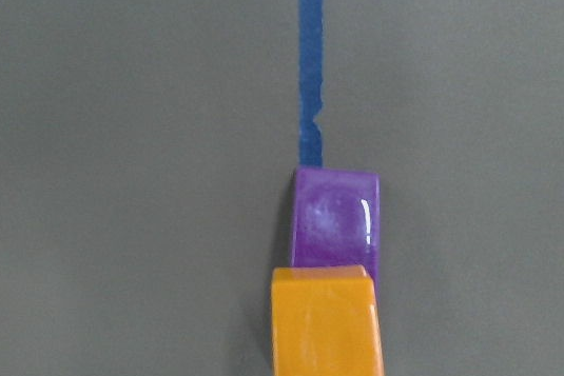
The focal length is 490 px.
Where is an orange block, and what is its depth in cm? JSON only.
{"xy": [329, 370], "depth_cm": 14.3}
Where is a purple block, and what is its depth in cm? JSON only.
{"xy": [336, 209], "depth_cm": 18.2}
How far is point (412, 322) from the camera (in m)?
0.20
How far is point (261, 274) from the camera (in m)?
0.21
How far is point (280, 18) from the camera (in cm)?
20.1
